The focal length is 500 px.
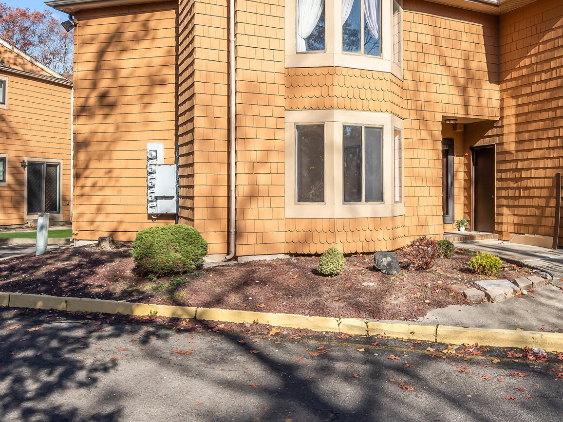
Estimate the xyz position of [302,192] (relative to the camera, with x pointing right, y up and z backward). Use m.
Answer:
(0.51, 0.37, -10.13)

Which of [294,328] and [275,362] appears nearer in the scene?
[275,362]

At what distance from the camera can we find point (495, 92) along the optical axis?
12049 mm

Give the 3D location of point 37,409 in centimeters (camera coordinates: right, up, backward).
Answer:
(-183, -155, -453)

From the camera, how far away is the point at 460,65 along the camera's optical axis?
11739mm

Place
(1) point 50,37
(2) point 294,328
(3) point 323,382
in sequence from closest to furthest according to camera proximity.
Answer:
(3) point 323,382 → (2) point 294,328 → (1) point 50,37

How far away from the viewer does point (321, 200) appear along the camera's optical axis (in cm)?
999

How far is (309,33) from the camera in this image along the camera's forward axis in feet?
33.2

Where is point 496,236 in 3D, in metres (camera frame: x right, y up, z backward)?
(5.47, -0.65, -11.85)

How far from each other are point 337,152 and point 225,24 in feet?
10.9

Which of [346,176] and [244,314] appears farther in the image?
[346,176]

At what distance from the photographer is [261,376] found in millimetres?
4948

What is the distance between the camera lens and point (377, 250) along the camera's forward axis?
32.9 feet

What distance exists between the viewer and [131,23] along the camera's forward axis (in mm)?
12732

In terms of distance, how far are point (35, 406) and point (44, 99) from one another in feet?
66.4

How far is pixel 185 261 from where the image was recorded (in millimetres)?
8844

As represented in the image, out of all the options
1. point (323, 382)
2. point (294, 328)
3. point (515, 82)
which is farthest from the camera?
point (515, 82)

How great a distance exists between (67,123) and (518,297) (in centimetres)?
2088

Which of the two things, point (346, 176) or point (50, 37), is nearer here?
point (346, 176)

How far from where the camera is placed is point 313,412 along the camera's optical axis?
4.07m

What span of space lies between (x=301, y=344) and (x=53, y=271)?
559cm

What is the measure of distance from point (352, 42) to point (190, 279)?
5.56m

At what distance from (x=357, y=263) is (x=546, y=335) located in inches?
174
